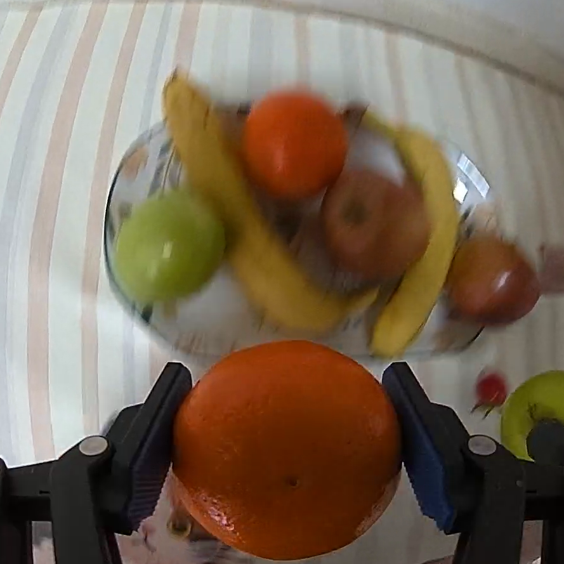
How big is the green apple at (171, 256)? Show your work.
Real size ~ 5.1 cm
Edges: (139, 203), (193, 293)
Size in the image = sqrt((193 - 139)**2 + (293 - 203)**2) = 105 px
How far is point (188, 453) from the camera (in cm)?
8.5
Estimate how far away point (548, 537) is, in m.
0.055
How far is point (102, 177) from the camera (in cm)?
23.2
